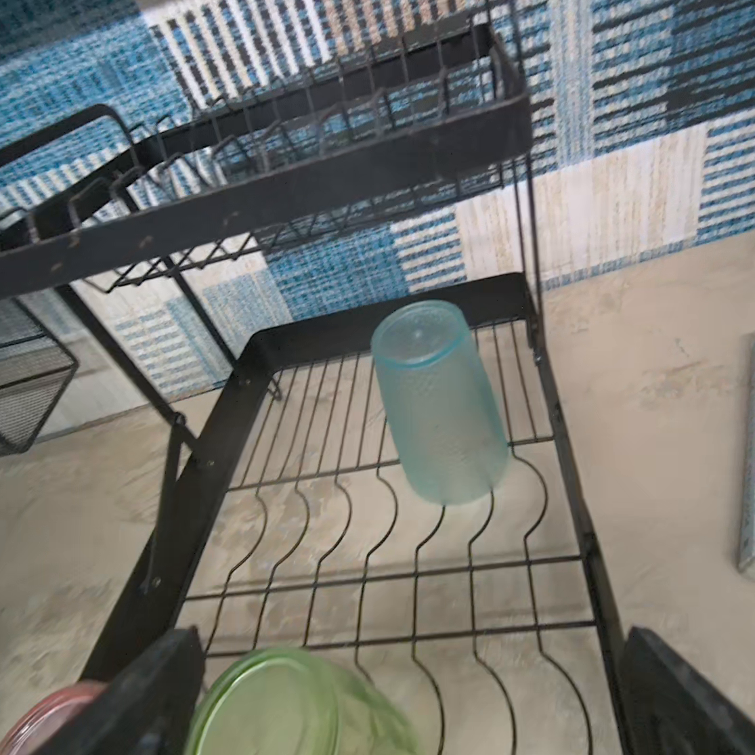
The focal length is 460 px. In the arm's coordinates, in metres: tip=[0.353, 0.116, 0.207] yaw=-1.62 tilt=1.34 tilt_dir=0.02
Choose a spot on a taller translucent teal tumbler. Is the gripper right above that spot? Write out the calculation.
Taller translucent teal tumbler: at (433, 382)
Where the gripper would land: below the image
Error right in the image ≈ -0.007 m
Error up in the image ≈ 0.168 m
Image right, in the arm's axes = (cos(yaw), sin(yaw)) = (cos(-1.62), sin(-1.62)) = (-0.049, -0.999)
Image up, in the arm's axes = (-sin(yaw), cos(yaw)) = (0.999, -0.049)
Move = error right × image right + error up × image up = -0.007 × (-0.049, -0.999) + 0.168 × (0.999, -0.049) = (0.168, -0.001) m
Target = tip + move = (0.353, 0.116) + (0.168, -0.001) = (0.521, 0.115) m
Length of the move = √(0.168² + (-0.001)²) = 0.168 m
Lined up (within 0.02 m)? 0.168 ≥ 0.02, so no
